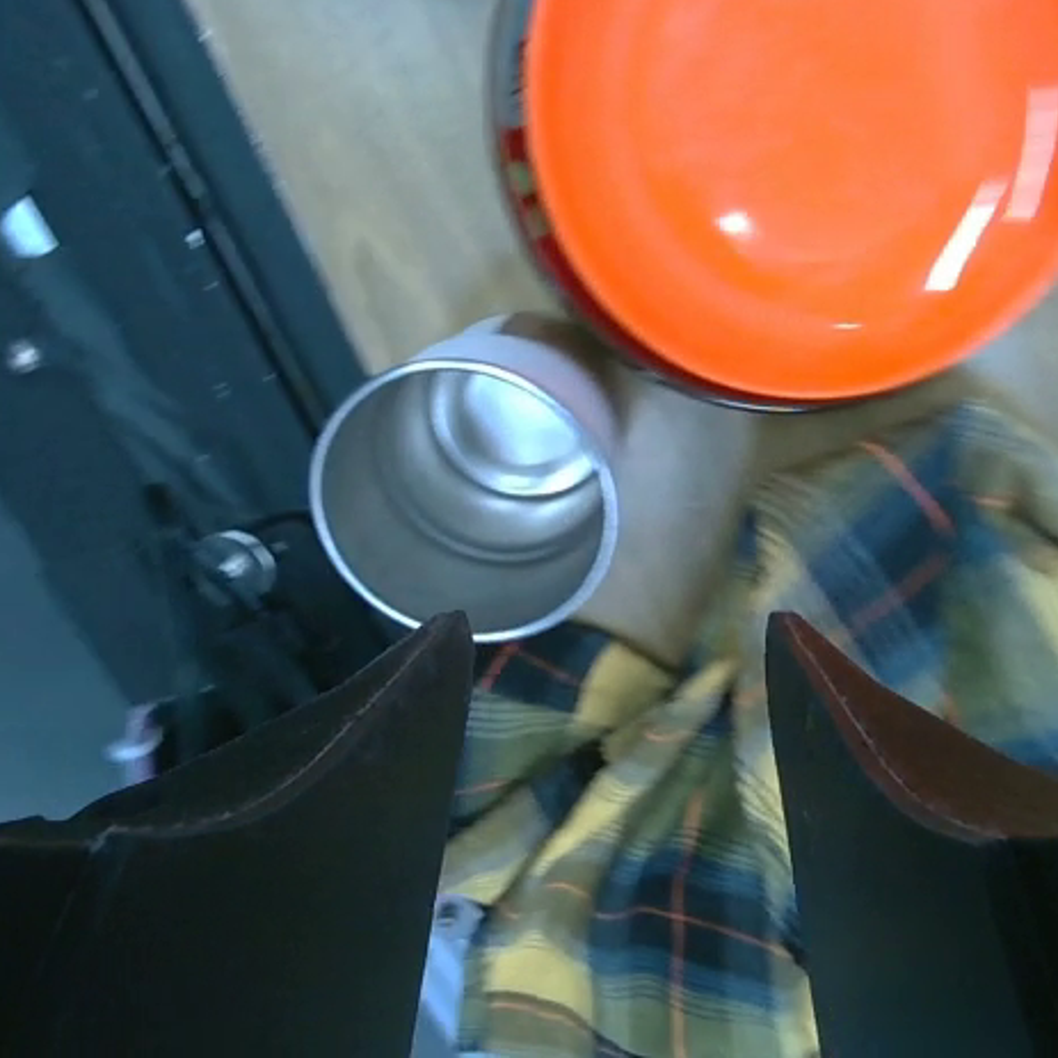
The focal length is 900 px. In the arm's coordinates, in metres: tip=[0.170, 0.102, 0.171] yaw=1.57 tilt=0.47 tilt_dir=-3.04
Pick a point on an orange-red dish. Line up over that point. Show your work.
Orange-red dish: at (816, 172)
Where the gripper would land: (658, 383)
Error right in the image ~ 0.045 m
Error up in the image ~ 0.066 m
Image right, in the arm's axes = (cos(yaw), sin(yaw)) = (cos(1.57), sin(1.57)) = (0.001, 1.000)
Image up, in the arm's axes = (-sin(yaw), cos(yaw)) = (-1.000, 0.001)
Move = error right * image right + error up * image up = 0.045 * (0.001, 1.000) + 0.066 * (-1.000, 0.001) = (-0.066, 0.045) m
New position = tip + move = (0.170, 0.102) + (-0.066, 0.045) = (0.104, 0.147) m
Length of the move = sqrt((-0.066)**2 + 0.045**2) = 0.080 m
Lined up to begin with (within 0.02 m)? 0.080 >= 0.02, so no
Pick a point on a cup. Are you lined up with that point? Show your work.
Cup: at (460, 469)
Where the gripper would land: (658, 383)
Error right in the image ~ -0.069 m
Error up in the image ~ -0.031 m
Image right, in the arm's axes = (cos(yaw), sin(yaw)) = (cos(1.57), sin(1.57)) = (0.001, 1.000)
Image up, in the arm's axes = (-sin(yaw), cos(yaw)) = (-1.000, 0.001)
Move = error right * image right + error up * image up = -0.069 * (0.001, 1.000) + (-0.031) * (-1.000, 0.001) = (0.031, -0.069) m
New position = tip + move = (0.170, 0.102) + (0.031, -0.069) = (0.201, 0.033) m
Length of the move = sqrt(0.031**2 + (-0.069)**2) = 0.076 m
Lined up (within 0.02 m)? 0.076 >= 0.02, so no
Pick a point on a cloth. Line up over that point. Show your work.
Cloth: at (963, 560)
Where the gripper would land: (658, 383)
Error right in the image ~ 0.088 m
Error up in the image ~ -0.034 m
Image right, in the arm's axes = (cos(yaw), sin(yaw)) = (cos(1.57), sin(1.57)) = (0.001, 1.000)
Image up, in the arm's axes = (-sin(yaw), cos(yaw)) = (-1.000, 0.001)
Move = error right * image right + error up * image up = 0.088 * (0.001, 1.000) + (-0.034) * (-1.000, 0.001) = (0.034, 0.088) m
New position = tip + move = (0.170, 0.102) + (0.034, 0.088) = (0.204, 0.190) m
Length of the move = sqrt(0.034**2 + 0.088**2) = 0.094 m
Lined up to begin with (within 0.02 m)? 0.094 >= 0.02, so no
